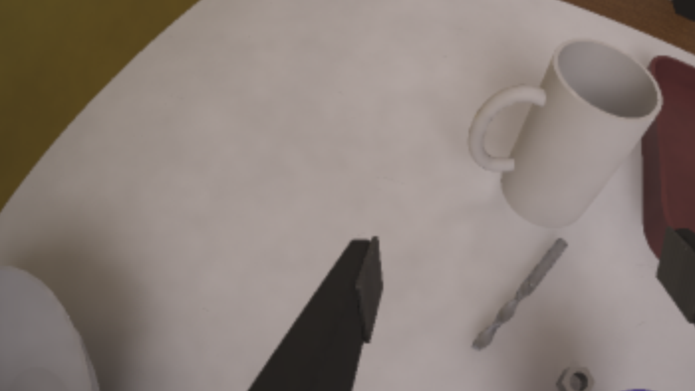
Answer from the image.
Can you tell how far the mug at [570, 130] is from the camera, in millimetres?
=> 206 mm
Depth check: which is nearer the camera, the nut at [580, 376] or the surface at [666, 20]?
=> the nut at [580, 376]
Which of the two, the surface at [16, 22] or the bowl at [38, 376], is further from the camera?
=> the surface at [16, 22]
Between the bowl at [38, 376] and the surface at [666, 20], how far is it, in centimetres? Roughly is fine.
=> 237 cm
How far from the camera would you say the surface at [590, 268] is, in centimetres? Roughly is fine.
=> 26 cm
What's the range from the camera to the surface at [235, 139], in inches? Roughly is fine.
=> 13 in
